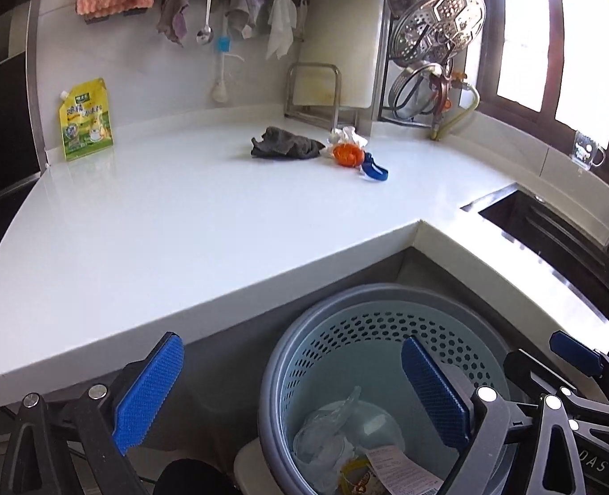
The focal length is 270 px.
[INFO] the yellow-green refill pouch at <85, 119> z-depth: 16 in.
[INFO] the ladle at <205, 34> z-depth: 18 in.
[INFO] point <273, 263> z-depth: 8 in.
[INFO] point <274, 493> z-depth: 11 in.
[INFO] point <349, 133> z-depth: 16 in.
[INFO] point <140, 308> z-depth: 6 in.
